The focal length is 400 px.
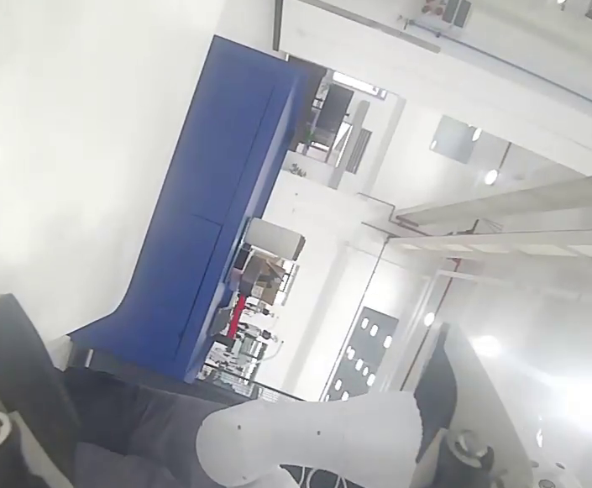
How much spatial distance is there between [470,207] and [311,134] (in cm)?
301.4

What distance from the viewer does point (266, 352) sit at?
7664 millimetres

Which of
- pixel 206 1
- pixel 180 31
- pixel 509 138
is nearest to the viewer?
pixel 180 31

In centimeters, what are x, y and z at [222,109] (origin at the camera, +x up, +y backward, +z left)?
(24.0, -75.3, 13.3)

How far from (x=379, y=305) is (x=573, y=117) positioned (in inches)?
167.45

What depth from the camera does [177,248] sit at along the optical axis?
73.9 centimetres

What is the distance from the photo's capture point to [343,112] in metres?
7.123

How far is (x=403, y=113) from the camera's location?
24.315 ft

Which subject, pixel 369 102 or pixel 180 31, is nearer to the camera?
pixel 180 31

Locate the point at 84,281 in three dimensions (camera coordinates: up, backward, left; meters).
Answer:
(-0.045, -0.484, 0.269)

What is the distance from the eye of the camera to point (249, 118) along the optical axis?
2.499 feet

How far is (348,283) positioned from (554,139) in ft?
12.626

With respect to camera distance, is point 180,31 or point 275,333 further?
point 275,333

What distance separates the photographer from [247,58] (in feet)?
2.507

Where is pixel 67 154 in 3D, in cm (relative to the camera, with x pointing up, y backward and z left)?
(8.5, -36.1, 21.0)

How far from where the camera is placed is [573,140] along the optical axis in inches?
213.68

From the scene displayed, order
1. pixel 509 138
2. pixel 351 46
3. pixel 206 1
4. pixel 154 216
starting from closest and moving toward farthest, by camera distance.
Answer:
pixel 206 1 → pixel 154 216 → pixel 351 46 → pixel 509 138

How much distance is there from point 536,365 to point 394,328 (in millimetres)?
2733

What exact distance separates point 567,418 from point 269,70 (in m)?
5.940

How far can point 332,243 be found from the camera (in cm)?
790.8

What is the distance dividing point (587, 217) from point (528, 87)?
7.939 ft

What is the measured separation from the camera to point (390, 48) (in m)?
5.087

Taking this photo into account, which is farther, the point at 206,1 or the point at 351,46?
the point at 351,46
